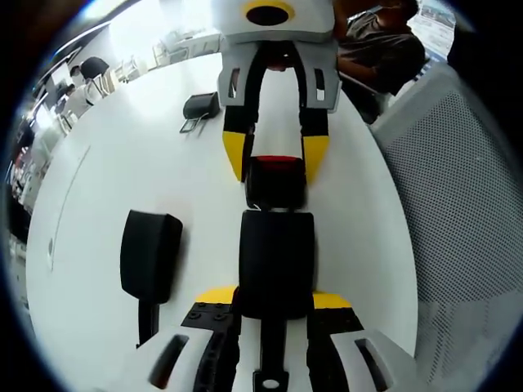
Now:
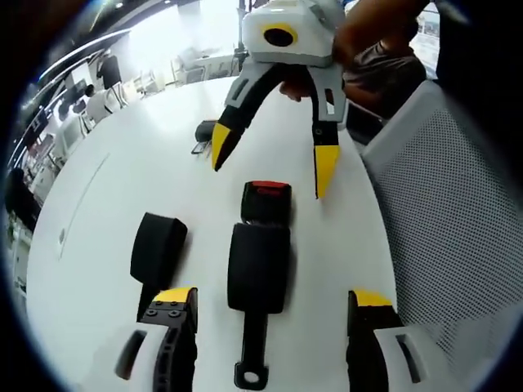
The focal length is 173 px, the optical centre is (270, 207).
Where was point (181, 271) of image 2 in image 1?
[180, 277]
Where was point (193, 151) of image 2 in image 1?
[181, 130]
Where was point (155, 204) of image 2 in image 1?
[142, 197]
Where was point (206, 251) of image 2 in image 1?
[207, 248]
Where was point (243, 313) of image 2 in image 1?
[260, 318]
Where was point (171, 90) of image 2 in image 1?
[153, 73]
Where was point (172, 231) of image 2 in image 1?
[165, 230]
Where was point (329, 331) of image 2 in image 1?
hidden
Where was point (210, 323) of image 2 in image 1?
hidden
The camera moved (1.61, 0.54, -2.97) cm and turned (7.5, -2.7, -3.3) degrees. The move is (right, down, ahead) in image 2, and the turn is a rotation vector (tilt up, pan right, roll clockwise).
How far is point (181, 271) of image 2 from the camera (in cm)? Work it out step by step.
Match in image 1: (180, 277)
Lens distortion: too large to triangulate
Estimated depth: about 14.9 cm
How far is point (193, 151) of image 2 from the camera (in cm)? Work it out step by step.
Match in image 1: (181, 130)
Lens distortion: too large to triangulate
Estimated depth: about 24.4 cm
